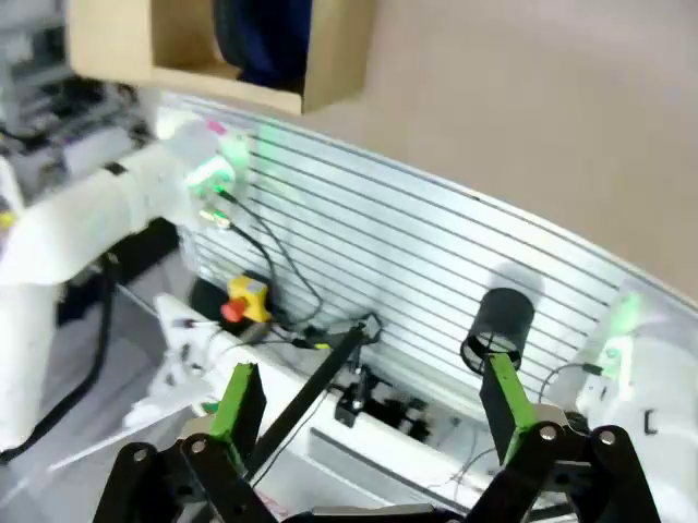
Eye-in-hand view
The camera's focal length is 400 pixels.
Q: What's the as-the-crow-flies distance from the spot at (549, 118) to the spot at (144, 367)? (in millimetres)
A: 3676 millimetres
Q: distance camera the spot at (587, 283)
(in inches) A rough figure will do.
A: 18 inches
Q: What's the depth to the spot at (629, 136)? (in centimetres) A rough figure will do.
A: 23 centimetres
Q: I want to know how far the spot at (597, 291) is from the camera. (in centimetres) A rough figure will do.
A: 44 centimetres
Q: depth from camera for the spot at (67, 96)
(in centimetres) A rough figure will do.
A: 173 centimetres
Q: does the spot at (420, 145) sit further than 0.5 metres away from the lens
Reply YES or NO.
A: NO
